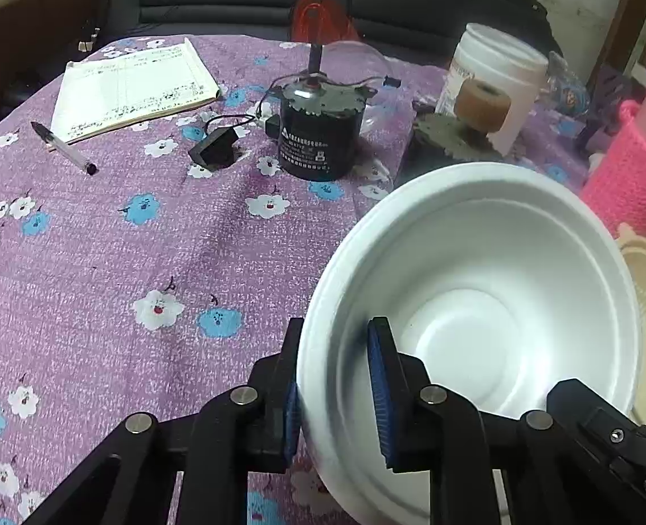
From the camera, the spot at pixel (455, 154) is more distant than the spot at pixel (519, 292) by 2.1 in.
Relative to the camera, the spot at pixel (608, 82) sits at a depth of 10.7 in.
The camera sees the spot at pixel (187, 244) at a depth of 7.4 in.
Relative to the camera, the spot at pixel (65, 119) is deeper than the spot at pixel (81, 391) by 4.7 in.
